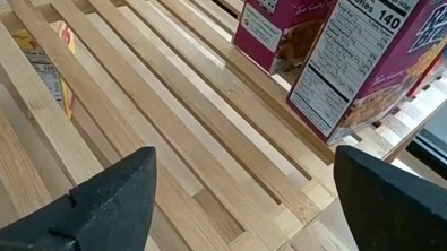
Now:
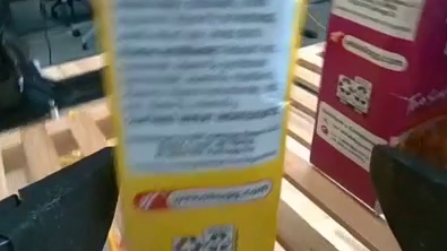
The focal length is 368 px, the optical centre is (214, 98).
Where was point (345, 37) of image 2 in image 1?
out of view
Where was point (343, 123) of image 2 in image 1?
[258, 18]
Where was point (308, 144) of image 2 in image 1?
[232, 32]
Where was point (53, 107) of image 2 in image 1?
out of view
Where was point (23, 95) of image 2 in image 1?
out of view
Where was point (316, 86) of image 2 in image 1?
out of view
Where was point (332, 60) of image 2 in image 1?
out of view
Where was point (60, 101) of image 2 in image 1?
out of view
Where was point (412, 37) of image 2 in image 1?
out of view
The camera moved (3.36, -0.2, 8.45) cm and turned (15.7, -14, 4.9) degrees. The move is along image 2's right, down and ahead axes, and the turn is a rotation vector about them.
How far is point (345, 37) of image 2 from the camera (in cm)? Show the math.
In image 1: out of view, so can't triangulate
Depth by eye ≈ 14.1 cm
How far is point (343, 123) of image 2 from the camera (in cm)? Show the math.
In image 1: (258, 18)
Lens distortion: small
Corrected for the turn = (258, 18) rotated by (-15.7, 14, -4.9) degrees = (349, 111)
Disparity in y = 111 - 123 = -12 px
Pixels from centre = 111 - 98 = 13 px
Depth = (focal length · move down - pixels from centre · move ahead) / disparity = (368 · (-0.2) - 13 · 8.45) / (-12) = (-73.6 - 109.85) / (-12) = -183.45 / (-12) = 15.3 cm
